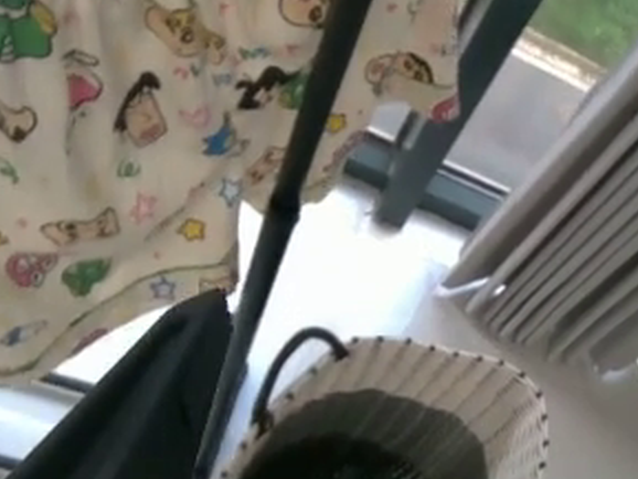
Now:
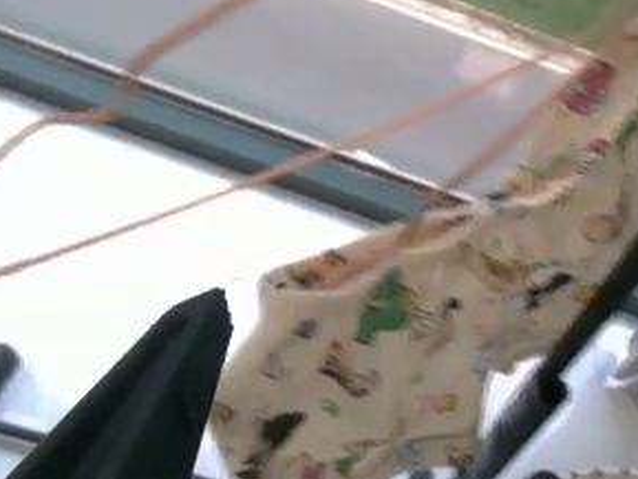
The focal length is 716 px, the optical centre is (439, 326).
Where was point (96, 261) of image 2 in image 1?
out of view
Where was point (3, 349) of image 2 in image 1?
out of view
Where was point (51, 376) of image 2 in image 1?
out of view
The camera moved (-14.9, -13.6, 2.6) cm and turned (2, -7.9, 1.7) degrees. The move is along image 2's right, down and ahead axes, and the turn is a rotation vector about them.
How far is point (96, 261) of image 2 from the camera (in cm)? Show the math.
In image 1: out of view, so can't triangulate
Depth by eye ≈ 112.1 cm
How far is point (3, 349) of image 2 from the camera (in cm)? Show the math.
In image 1: out of view, so can't triangulate
Depth by eye ≈ 102.5 cm
